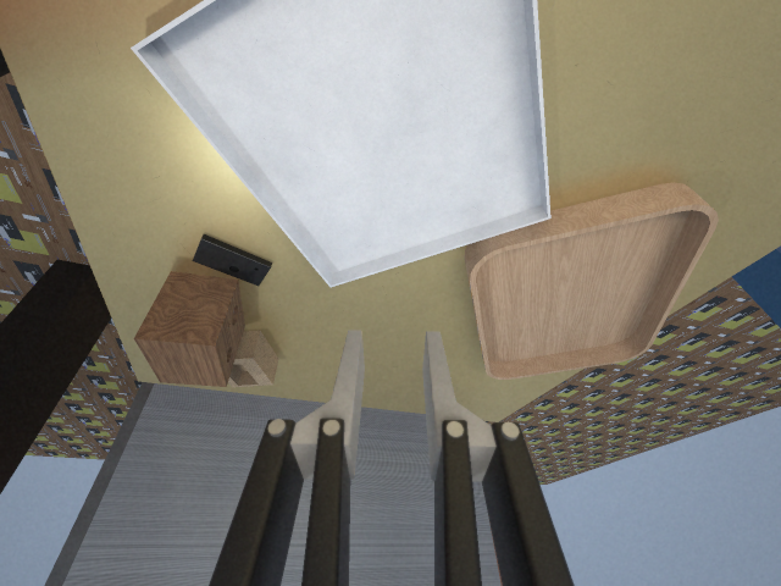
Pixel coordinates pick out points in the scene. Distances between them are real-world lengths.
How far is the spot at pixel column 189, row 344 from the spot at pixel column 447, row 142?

Around 13 inches.

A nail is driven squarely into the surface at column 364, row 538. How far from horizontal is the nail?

Around 0°.

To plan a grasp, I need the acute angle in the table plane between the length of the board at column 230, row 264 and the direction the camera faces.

Around 52°.

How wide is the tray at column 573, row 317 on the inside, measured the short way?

Around 9 inches.

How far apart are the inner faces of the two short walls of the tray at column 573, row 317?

Around 12 inches.

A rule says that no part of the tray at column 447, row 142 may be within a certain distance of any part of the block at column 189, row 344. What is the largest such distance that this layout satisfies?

Around 4 inches.

